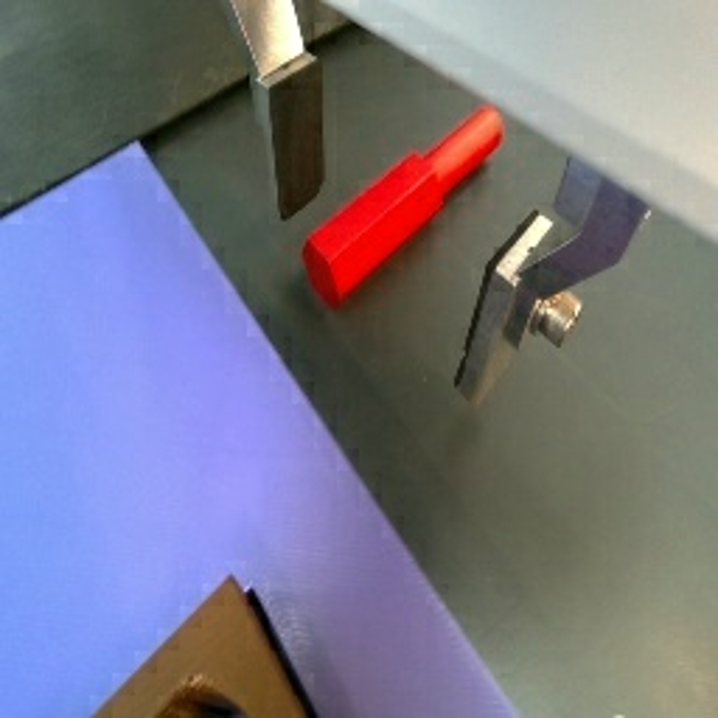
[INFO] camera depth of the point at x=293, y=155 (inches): 6
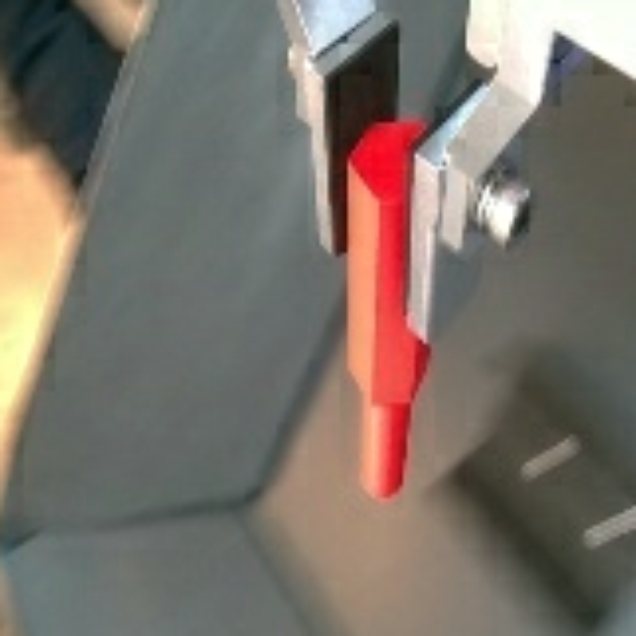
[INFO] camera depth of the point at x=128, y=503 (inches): 22
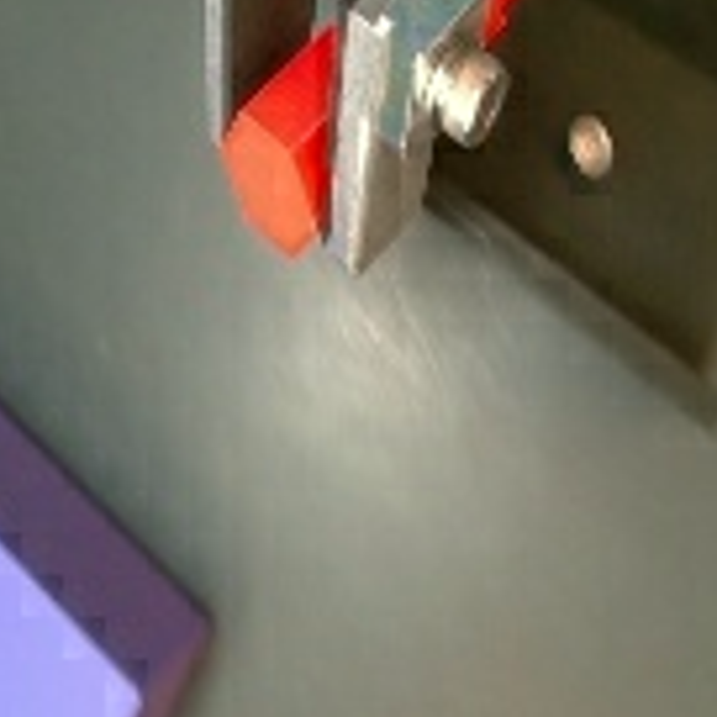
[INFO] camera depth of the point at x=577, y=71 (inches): 9
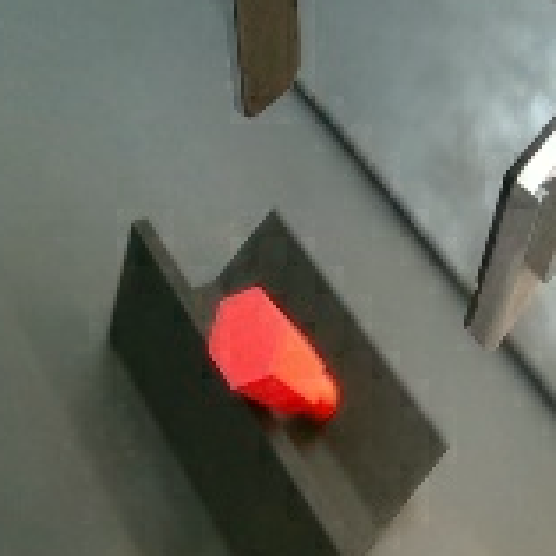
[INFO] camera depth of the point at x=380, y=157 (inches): 16
